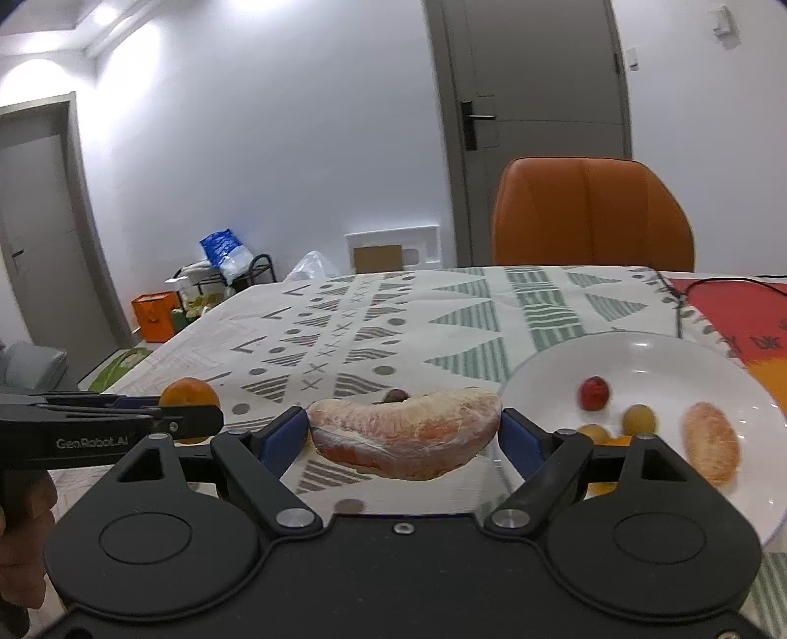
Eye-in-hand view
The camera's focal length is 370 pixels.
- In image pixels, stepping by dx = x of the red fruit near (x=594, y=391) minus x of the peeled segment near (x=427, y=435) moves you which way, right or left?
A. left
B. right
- B
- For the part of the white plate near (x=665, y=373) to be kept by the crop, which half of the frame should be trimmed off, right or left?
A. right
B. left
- B
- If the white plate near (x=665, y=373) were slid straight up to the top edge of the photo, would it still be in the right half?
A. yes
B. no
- A
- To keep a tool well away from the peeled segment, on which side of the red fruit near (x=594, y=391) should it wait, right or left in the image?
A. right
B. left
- A
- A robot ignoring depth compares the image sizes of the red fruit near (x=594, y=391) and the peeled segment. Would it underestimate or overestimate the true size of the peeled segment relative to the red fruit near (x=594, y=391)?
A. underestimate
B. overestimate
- B
